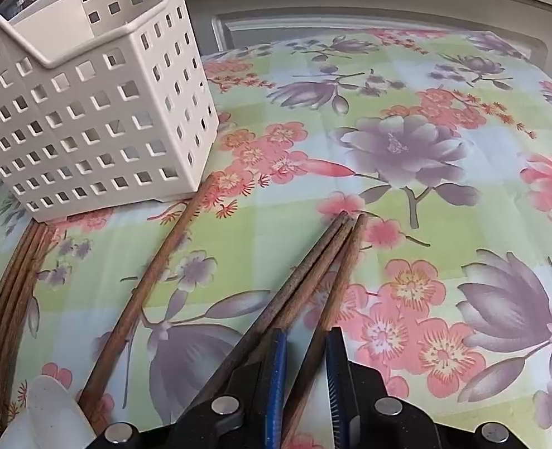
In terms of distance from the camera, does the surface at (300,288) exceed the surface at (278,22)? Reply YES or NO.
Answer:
NO
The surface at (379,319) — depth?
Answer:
approximately 5.2 inches
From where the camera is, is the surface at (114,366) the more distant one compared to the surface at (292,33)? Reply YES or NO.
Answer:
NO
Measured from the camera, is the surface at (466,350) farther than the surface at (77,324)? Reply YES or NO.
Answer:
NO
